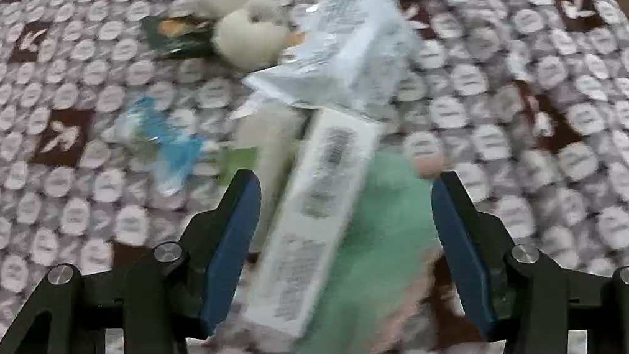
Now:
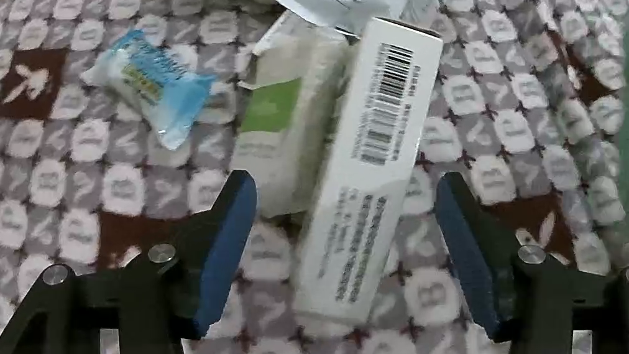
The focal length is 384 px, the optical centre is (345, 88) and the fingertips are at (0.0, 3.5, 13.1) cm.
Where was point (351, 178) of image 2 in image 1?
[297, 228]
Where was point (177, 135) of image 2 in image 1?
[172, 185]
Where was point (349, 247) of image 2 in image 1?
[289, 278]
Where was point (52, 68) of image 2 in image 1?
[81, 125]
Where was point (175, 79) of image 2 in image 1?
[171, 141]
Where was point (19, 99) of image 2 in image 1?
[54, 149]
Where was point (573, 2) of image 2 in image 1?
[553, 47]
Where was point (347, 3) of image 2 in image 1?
[302, 80]
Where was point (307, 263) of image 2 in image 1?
[258, 289]
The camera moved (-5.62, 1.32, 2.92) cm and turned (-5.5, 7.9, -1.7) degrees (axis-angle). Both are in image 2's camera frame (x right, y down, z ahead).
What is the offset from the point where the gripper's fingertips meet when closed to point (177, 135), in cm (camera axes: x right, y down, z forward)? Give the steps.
Same point in image 1: (172, 185)
Lens distortion: too large to triangulate
Estimated depth: about 18.0 cm
Right of the camera: about -8.5 cm
Down from the camera: about 2.4 cm
Offset = (right, down, depth) - fingertips = (-8.5, 2.4, 18.0) - (0.0, 3.5, 13.1) = (-8.5, -1.1, 4.9) cm
Between the fingers? no
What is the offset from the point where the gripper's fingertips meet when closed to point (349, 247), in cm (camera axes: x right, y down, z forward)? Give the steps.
Same point in image 1: (289, 278)
Lens distortion: too large to triangulate
Estimated depth: about 11.4 cm
Right of the camera: about 0.1 cm
Down from the camera: about 5.0 cm
Offset = (right, down, depth) - fingertips = (0.1, 5.0, 11.4) - (0.0, 3.5, 13.1) = (0.1, 1.5, -1.7) cm
Between the fingers? maybe
